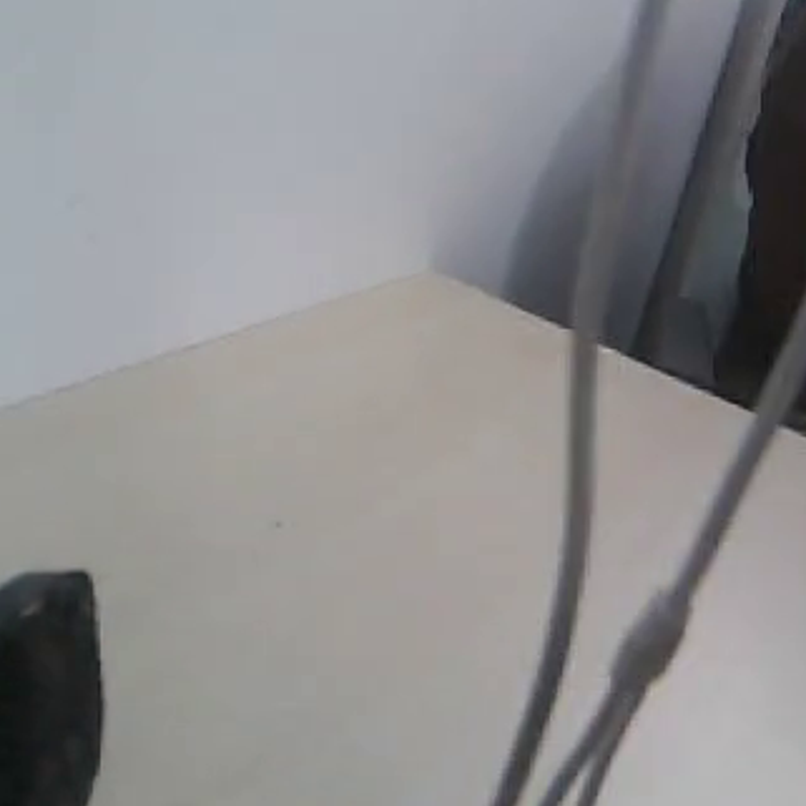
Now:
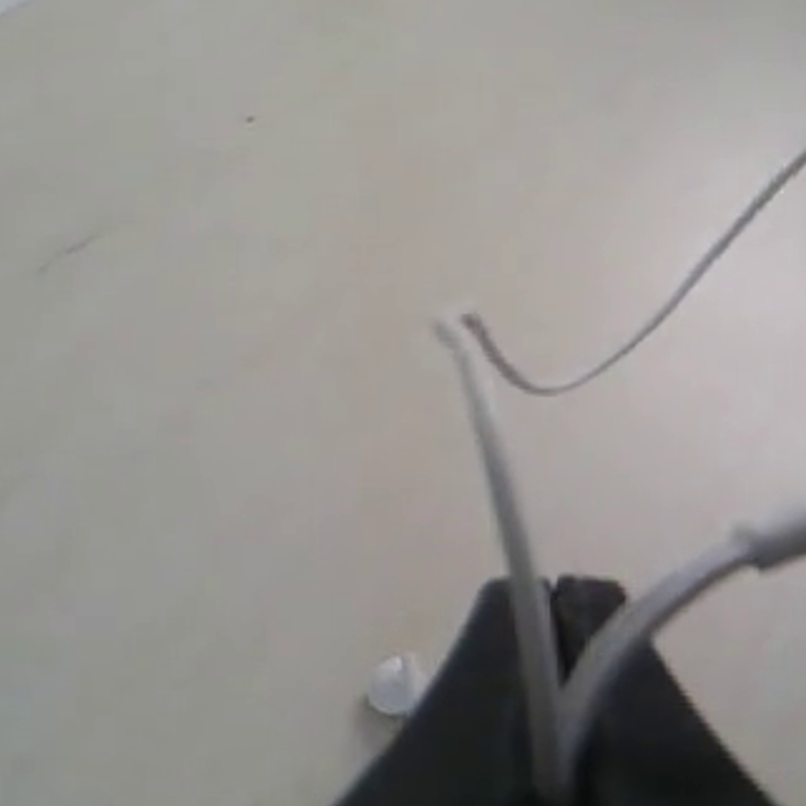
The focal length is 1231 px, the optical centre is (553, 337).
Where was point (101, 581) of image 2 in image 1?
out of view
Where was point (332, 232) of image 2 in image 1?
[343, 648]
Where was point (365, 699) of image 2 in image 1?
out of view
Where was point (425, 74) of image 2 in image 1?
[459, 504]
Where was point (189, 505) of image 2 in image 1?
out of view
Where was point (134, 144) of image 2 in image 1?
[159, 528]
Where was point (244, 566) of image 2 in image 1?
out of view
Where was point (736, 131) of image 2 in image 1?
[764, 609]
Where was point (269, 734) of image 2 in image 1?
out of view
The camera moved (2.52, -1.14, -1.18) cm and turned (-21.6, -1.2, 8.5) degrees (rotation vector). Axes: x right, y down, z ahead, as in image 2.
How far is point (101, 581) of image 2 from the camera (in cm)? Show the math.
Match in image 1: out of view, so can't triangulate
Depth by eye ≈ 38.5 cm
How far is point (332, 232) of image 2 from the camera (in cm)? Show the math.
Match in image 1: (343, 648)
Lens distortion: small
Corrected for the turn = (343, 648) rotated by (21.6, 1.2, -8.5) degrees = (388, 203)
Disparity in x = 388 - 332 = 56 px
Pixels from centre = 388 - 553 = -165 px
Depth = (focal length * move right - pixels from centre * move ahead) / disparity = (1231 * 2.52 - (-165) * (-1.18)) / 56 = (3102.12 - 194.7) / 56 = 2907.42 / 56 = 51.9 cm
